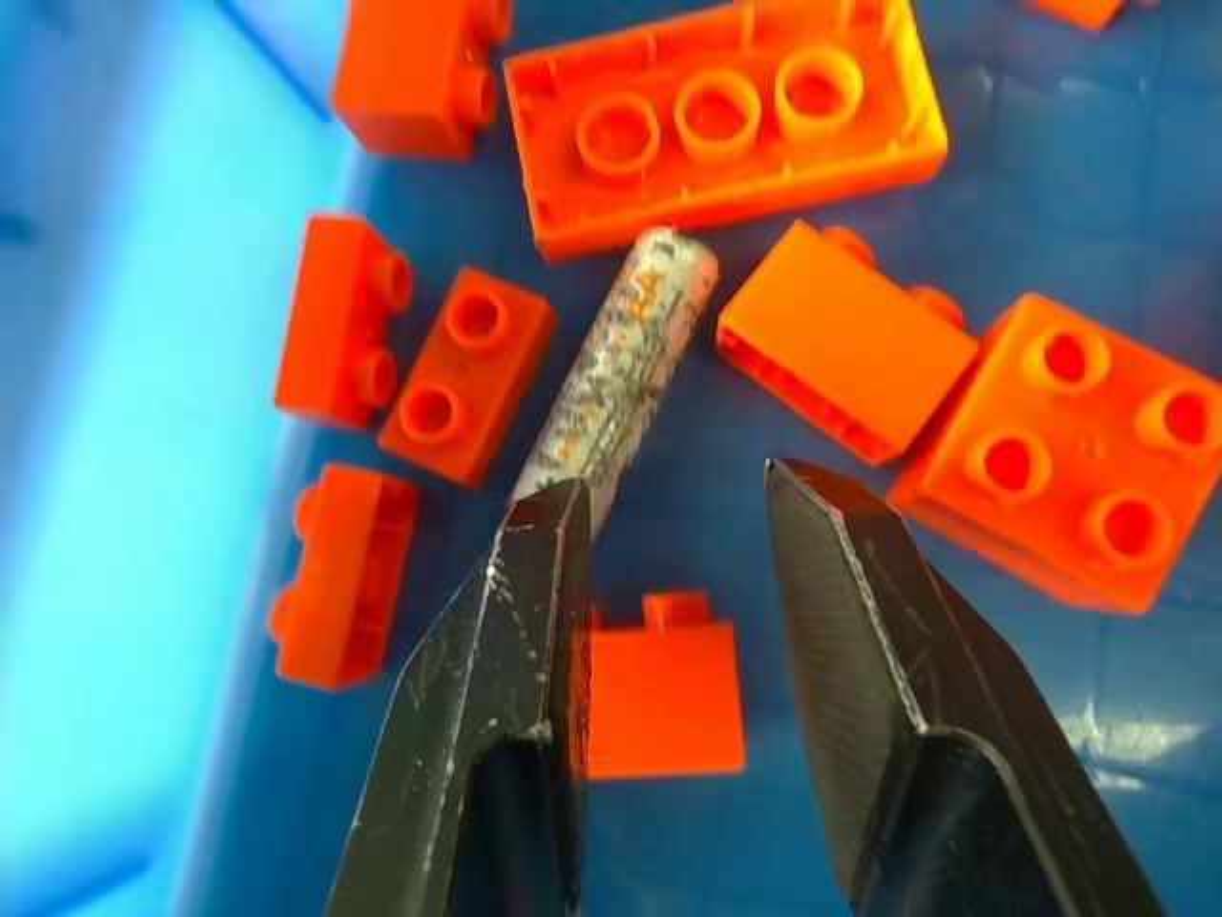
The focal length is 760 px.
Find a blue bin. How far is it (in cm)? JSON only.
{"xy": [176, 778], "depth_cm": 10.4}
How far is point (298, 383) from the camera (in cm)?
10.6
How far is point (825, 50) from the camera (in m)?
0.11
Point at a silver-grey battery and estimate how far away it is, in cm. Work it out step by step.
Pixel: (613, 390)
Opposite edges: (572, 476), (685, 240)
Apparent size = √((685 − 572)² + (476 − 240)²) = 262 px
Physical size ≈ 3.8 cm
Distance from the camera = focal length × physical size / apparent size = 760 × 3.8 / 262 = 11.0 cm
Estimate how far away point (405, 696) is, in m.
0.07
